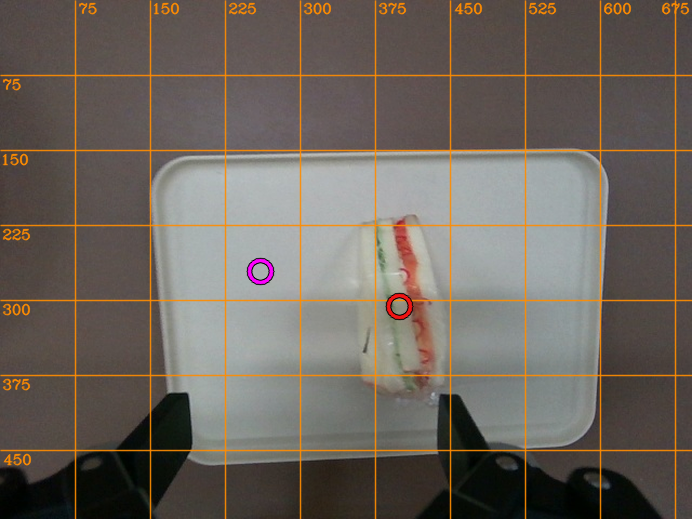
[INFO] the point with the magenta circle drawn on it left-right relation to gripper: Left.
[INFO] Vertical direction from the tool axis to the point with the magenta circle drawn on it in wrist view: Up.
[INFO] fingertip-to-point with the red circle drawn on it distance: 0.15 m.
